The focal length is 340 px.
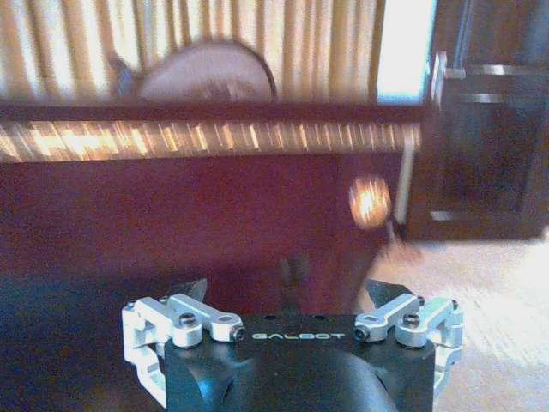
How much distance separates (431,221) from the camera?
1.810m

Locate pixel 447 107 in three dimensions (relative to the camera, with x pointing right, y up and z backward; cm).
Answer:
(85.8, 49.1, -161.5)

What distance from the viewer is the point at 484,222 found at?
1.809 metres

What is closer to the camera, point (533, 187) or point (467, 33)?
point (467, 33)

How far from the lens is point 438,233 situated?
1829 millimetres

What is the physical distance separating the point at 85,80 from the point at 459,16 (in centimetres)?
189.2

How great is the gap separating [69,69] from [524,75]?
88.54 inches

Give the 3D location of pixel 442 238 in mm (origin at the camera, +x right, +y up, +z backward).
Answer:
(944, -161, -1835)

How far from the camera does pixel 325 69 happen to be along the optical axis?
205.7 cm

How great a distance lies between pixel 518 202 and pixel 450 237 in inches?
15.36

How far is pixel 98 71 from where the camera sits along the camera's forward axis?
1810 mm

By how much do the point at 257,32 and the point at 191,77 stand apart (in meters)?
0.702

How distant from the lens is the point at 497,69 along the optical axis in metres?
1.528

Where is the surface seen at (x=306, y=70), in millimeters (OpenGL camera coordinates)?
(224, 850, -2060)

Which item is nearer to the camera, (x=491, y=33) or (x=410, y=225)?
(x=491, y=33)

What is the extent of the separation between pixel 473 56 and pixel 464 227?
86.4 centimetres

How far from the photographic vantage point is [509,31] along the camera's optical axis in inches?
58.59

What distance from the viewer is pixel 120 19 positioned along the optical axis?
1738mm

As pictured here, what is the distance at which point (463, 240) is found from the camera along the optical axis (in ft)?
6.044

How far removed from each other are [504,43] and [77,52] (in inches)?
82.49
